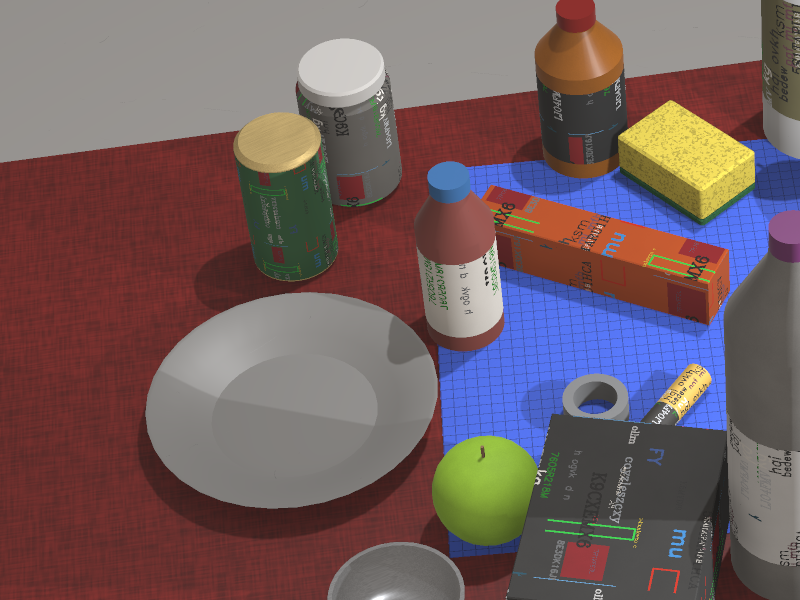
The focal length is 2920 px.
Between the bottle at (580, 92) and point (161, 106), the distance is 1.64 meters.
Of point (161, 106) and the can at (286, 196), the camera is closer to the can at (286, 196).
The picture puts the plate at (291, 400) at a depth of 2.15 meters.
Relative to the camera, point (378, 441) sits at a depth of 2.11 meters.
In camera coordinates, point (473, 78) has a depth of 3.78 meters.
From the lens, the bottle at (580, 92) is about 2.23 meters away.
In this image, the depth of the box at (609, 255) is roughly 2.16 meters.
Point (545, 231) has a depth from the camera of 2.19 meters.
